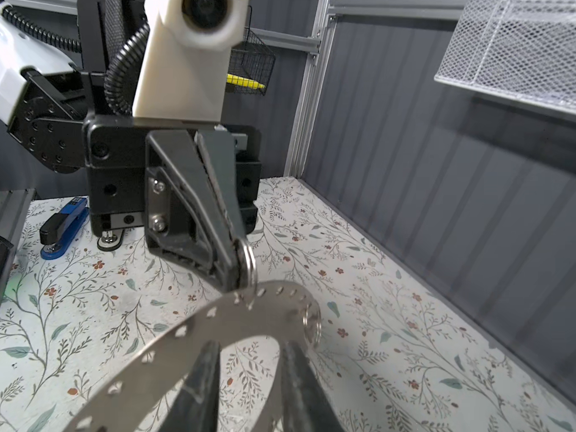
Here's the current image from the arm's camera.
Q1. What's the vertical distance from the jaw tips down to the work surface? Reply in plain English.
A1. To bring its tips level with the work surface, the hand must descend 11.2 in.

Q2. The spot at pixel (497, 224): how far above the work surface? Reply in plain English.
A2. The spot at pixel (497, 224) is 6.2 in above the work surface.

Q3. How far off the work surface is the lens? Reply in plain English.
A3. The lens's height over the work surface is 14.7 in.

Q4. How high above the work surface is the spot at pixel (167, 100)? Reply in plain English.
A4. Measured up from the work surface, the spot at pixel (167, 100) is at 13.3 in.

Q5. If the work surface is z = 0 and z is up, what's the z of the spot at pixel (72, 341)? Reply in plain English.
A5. Relative to the work surface, the height of the spot at pixel (72, 341) is 0.0 in.

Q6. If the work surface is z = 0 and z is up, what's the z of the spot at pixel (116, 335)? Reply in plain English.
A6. Measured up from the work surface, the spot at pixel (116, 335) is at 0.0 in.

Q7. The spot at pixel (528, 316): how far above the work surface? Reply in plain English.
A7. Relative to the work surface, the height of the spot at pixel (528, 316) is 2.1 in.

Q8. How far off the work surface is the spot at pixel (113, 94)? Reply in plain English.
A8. The spot at pixel (113, 94) is 13.1 in above the work surface.

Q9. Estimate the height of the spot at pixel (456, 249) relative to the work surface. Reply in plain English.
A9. Measured up from the work surface, the spot at pixel (456, 249) is at 3.1 in.

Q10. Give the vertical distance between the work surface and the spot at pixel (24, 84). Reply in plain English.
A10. Relative to the work surface, the height of the spot at pixel (24, 84) is 12.4 in.

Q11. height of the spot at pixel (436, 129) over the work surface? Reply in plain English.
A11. Relative to the work surface, the height of the spot at pixel (436, 129) is 10.4 in.

